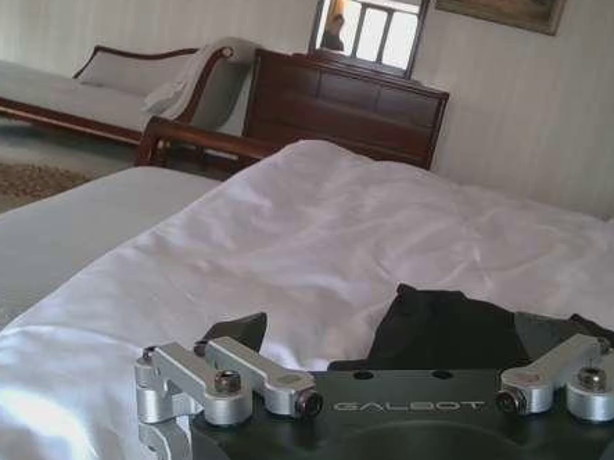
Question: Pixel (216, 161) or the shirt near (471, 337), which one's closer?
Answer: shirt near (471, 337)

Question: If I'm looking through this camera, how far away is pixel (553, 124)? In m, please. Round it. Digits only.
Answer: 3.4

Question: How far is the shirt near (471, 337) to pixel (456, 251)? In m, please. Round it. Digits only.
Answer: 0.4

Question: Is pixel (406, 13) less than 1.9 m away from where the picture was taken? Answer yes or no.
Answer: No

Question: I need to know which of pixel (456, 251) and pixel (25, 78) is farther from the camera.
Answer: pixel (25, 78)

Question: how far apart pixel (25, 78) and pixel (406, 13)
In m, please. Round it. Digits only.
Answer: 2.3

